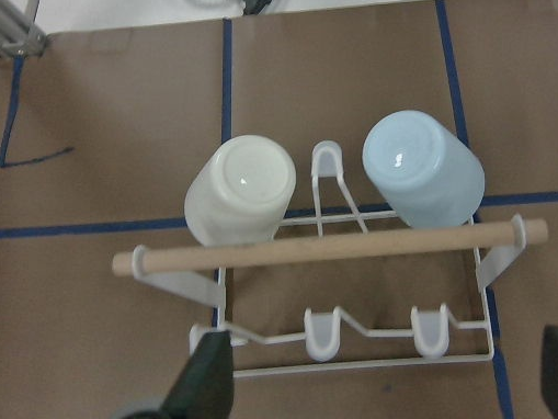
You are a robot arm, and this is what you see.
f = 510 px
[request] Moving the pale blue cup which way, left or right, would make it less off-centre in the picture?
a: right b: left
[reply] b
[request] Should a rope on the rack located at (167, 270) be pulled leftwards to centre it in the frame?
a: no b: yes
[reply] a
